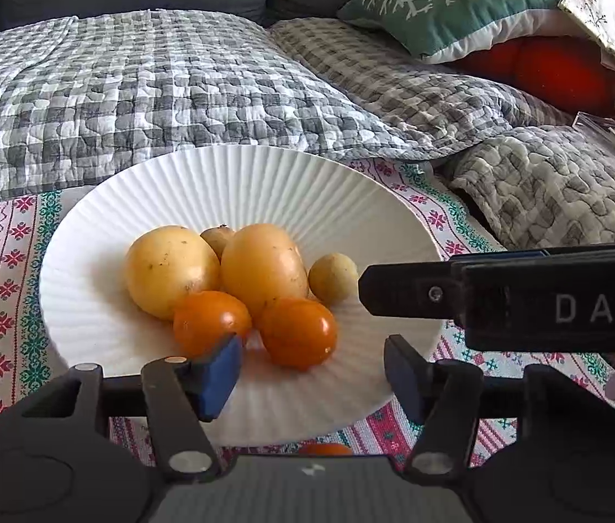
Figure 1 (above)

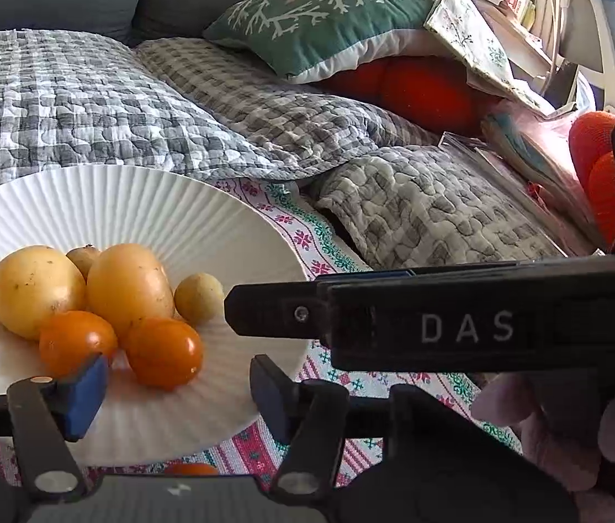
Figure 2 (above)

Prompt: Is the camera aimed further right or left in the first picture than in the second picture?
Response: left

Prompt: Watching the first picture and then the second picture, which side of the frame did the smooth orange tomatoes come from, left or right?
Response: right

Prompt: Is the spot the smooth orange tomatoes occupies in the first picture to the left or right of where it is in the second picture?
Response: right

